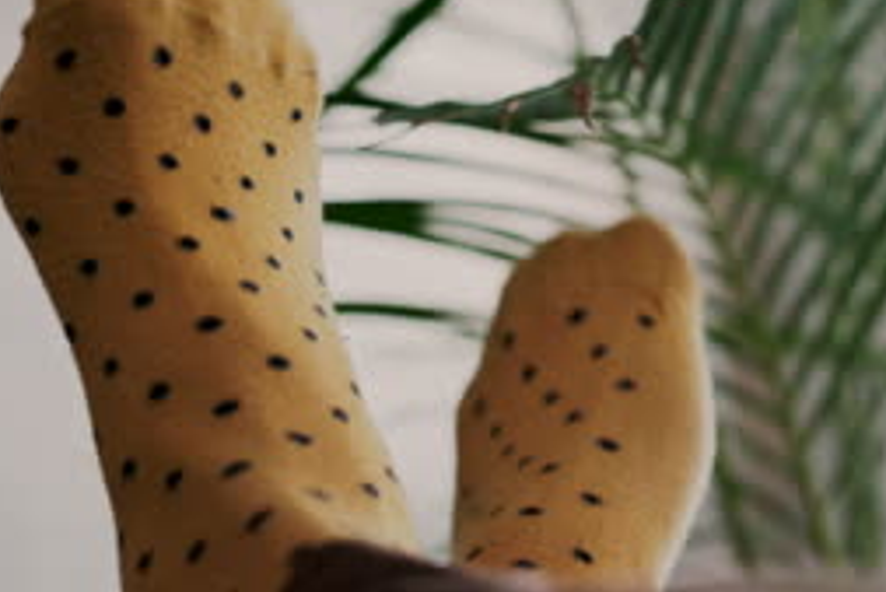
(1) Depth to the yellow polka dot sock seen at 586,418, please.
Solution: The range from the camera to the yellow polka dot sock seen at 586,418 is 107.9 centimetres.
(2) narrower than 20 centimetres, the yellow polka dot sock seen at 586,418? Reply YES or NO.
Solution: YES
